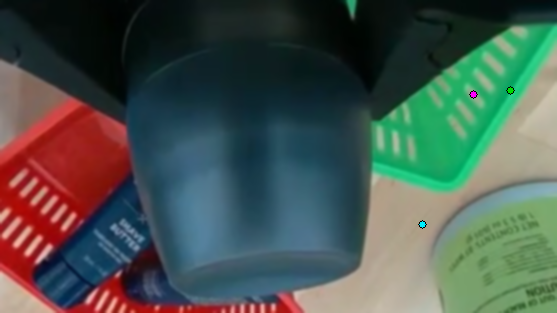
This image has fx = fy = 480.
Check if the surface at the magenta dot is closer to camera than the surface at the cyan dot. yes
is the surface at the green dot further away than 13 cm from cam yes
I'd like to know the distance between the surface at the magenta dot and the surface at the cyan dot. approximately 11.5 cm
